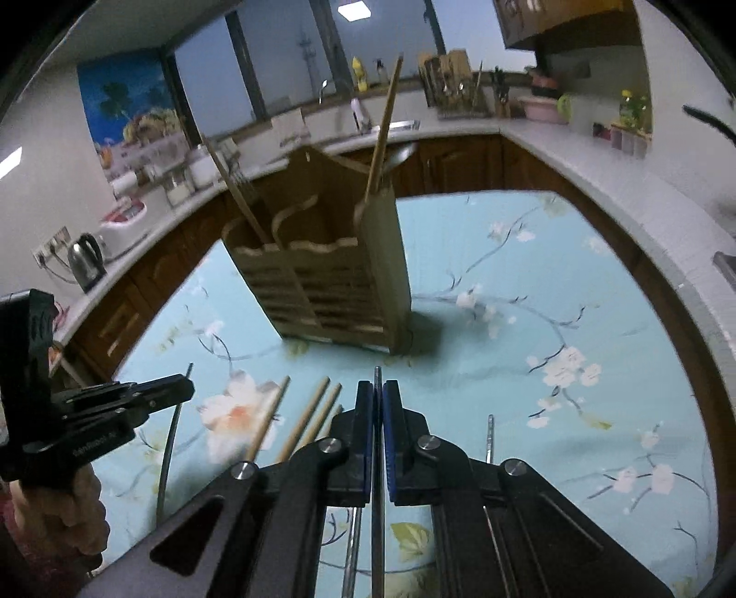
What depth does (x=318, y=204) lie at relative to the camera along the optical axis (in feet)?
0.766

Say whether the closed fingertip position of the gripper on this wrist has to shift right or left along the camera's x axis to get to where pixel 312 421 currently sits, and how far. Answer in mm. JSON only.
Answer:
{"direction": "left", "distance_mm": 53}

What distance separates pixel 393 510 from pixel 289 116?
6.402 ft

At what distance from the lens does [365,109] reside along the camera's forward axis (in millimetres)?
1315

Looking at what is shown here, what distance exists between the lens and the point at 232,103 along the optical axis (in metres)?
1.486

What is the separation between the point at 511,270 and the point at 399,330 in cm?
16.0

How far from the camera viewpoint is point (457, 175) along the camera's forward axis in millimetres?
1083

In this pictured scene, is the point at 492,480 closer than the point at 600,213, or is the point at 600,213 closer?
the point at 492,480

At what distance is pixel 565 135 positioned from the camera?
695 mm

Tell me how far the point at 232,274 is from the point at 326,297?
0.328m

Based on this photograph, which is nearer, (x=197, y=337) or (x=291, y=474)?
(x=291, y=474)

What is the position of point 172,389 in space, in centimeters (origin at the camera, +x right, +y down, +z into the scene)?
(-14.4, 5.3, 16.0)

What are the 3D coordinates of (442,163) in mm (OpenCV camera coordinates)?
(293, -646, 1059)

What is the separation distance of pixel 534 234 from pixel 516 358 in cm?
22.7

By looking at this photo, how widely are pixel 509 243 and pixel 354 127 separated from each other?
1540mm

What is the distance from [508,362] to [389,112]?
214 mm

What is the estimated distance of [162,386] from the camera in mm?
155

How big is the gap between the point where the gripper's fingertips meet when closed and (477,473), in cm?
7.0

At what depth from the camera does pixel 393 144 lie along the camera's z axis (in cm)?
103.5

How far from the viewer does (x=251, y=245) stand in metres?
0.252

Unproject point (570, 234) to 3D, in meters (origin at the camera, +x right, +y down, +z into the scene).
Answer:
(0.289, -0.120, 0.332)

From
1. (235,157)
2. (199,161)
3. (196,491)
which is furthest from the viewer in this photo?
(235,157)

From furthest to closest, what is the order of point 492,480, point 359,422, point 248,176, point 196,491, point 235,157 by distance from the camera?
point 235,157 → point 248,176 → point 196,491 → point 359,422 → point 492,480

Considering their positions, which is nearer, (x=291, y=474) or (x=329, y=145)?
(x=291, y=474)

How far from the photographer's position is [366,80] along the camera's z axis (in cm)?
123.0

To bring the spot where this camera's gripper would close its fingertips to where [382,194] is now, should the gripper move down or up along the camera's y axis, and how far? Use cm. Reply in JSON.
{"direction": "up", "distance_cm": 12.7}

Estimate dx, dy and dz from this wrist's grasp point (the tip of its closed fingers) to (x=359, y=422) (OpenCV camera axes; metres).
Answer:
(-0.006, -0.002, -0.042)
